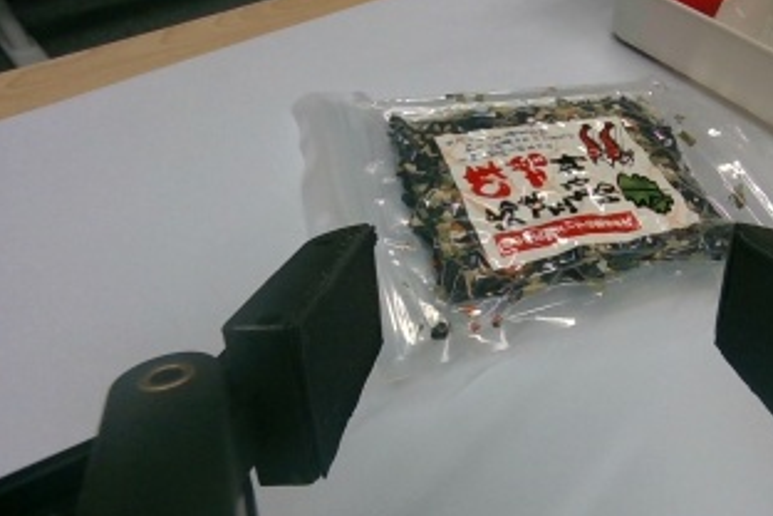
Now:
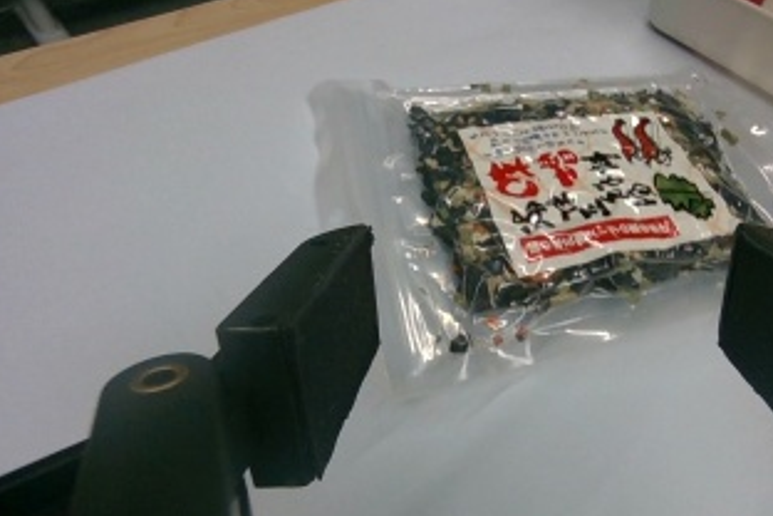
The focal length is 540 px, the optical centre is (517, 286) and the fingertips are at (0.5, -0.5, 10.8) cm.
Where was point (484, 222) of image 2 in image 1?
[460, 220]
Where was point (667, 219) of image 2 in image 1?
[630, 214]
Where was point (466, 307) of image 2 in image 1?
[445, 298]
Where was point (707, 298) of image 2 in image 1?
[666, 285]
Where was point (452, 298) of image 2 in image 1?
[432, 290]
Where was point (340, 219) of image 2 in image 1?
[327, 221]
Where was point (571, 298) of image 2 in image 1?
[541, 288]
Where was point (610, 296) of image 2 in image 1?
[578, 285]
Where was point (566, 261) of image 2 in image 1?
[536, 254]
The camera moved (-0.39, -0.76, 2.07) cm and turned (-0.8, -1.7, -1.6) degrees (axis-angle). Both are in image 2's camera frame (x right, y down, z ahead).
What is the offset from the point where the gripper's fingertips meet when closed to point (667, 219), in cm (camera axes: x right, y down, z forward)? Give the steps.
In image 1: (630, 214)
Lens distortion: small
With the camera's turn undone = (630, 214) rotated by (0.8, 1.7, 1.6) degrees = (649, 209)
Parallax in x = 649 − 667 = -18 px
Pixels from centre = 649 − 517 = 132 px
Depth = (focal length × move right − pixels from centre × move ahead) ÷ parallax = (540 × (-0.39) − 132 × 2.07) ÷ (-18) = (-210.6 − 273.24) ÷ (-18) = -483.84 ÷ (-18) = 26.9 cm
Right of the camera = (x − centre x) × depth ÷ focal length = (667 − 517) × 26.9 ÷ 540 = 7.5 cm
Down from the camera = (y − centre y) × depth ÷ focal length = (219 − 286) × 26.9 ÷ 540 = -3.3 cm
Offset = (right, down, depth) − fingertips = (7.5, -3.3, 26.9) − (0.5, -0.5, 10.8) = (7.0, -2.8, 16.1) cm
Is that point where the fingertips would close? no
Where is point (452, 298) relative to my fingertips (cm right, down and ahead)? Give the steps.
In image 1: (432, 290)
Lens distortion: small
With the camera's turn undone = (432, 290) rotated by (0.8, 1.7, 1.6) degrees = (448, 280)
Parallax in y = 280 − 298 = -18 px
Pixels from centre = 280 − 286 = -6 px
Depth = (focal length × move down − pixels from centre × move ahead) ÷ parallax = (540 × (-0.76) − (-6) × 2.07) ÷ (-18) = (-410.4 − (-12.42)) ÷ (-18) = -397.98 ÷ (-18) = 22.1 cm
Right of the camera = (x − centre x) × depth ÷ focal length = (452 − 517) × 22.1 ÷ 540 = -2.7 cm
Down from the camera = (y − centre y) × depth ÷ focal length = (298 − 286) × 22.1 ÷ 540 = 0.5 cm
Offset = (right, down, depth) − fingertips = (-2.7, 0.5, 22.1) − (0.5, -0.5, 10.8) = (-3.2, 1.0, 11.3) cm
Is that point where the fingertips would close? no
